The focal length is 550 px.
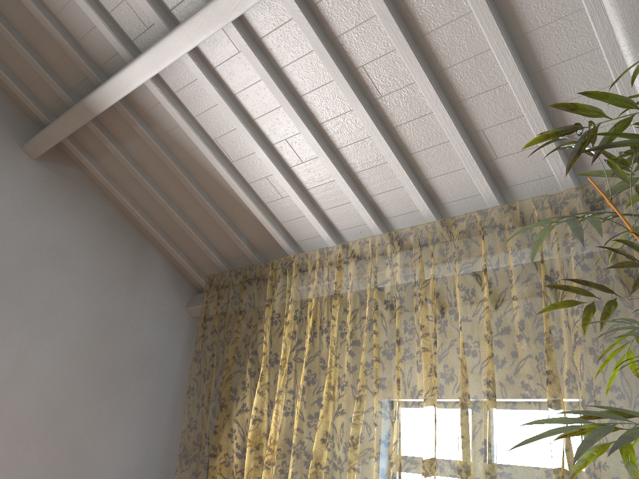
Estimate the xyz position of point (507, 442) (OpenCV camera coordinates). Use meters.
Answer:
(3.47, 3.76, 10.23)

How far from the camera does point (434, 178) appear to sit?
11.2ft

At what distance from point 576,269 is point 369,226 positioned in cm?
749

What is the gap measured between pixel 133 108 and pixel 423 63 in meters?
2.22

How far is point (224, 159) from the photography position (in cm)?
401

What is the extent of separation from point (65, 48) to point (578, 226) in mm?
3604

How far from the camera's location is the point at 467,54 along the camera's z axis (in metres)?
2.78

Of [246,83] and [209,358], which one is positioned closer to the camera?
[246,83]

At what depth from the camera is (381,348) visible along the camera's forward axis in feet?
41.2

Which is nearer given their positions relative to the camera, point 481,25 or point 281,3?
point 481,25

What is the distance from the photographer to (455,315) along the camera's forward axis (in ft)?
38.3

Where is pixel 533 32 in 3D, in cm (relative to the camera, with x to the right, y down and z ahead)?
(100, -97, 259)

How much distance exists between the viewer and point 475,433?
10.5 metres

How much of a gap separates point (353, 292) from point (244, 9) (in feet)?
35.1

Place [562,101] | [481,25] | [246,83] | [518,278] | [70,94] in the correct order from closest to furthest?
[481,25], [562,101], [246,83], [70,94], [518,278]

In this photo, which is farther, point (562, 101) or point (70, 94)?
point (70, 94)

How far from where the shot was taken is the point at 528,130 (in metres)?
2.94

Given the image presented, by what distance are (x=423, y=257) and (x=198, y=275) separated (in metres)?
7.63

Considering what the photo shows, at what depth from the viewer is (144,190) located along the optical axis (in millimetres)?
4688

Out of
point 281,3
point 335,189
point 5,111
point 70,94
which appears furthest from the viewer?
point 5,111

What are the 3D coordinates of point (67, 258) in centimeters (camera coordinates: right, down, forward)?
(-210, 16, 459)

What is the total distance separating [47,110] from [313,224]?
2.35m

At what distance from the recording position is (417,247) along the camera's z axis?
40.2 feet
